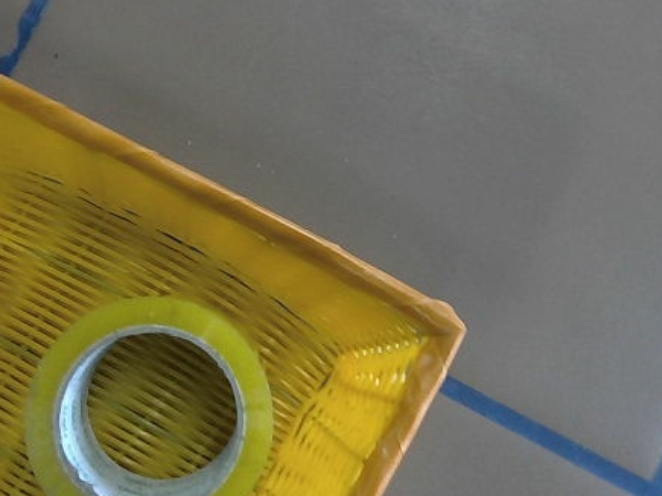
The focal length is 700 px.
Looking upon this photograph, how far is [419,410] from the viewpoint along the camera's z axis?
0.300 metres

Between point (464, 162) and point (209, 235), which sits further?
point (464, 162)

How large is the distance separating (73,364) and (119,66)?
0.530ft

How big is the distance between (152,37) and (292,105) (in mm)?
82

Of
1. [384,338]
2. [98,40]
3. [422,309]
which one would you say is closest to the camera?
[422,309]

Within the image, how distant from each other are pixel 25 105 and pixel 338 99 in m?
0.156

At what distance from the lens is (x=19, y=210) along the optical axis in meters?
0.350

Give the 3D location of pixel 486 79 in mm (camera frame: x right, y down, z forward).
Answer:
(81, -89, 379)

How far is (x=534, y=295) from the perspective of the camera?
0.372 metres

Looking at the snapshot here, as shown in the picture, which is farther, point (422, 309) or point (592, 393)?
point (592, 393)

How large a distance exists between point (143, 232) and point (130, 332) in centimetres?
6.8

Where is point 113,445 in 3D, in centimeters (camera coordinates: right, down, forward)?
(-11.0, 10.0, 34.9)

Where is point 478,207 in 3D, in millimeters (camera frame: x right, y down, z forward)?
(77, -21, 374)

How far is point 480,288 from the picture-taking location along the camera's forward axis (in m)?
0.371

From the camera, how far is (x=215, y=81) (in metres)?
0.370

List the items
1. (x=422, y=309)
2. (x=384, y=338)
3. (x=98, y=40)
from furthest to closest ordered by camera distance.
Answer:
(x=98, y=40) > (x=384, y=338) > (x=422, y=309)

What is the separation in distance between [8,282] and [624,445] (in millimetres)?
327

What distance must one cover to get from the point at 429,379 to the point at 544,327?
0.321 feet

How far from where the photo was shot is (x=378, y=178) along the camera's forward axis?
14.63 inches

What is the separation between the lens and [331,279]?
0.310 m

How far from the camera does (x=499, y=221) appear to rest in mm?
374

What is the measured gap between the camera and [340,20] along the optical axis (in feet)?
1.234

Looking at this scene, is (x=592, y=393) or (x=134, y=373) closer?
(x=134, y=373)
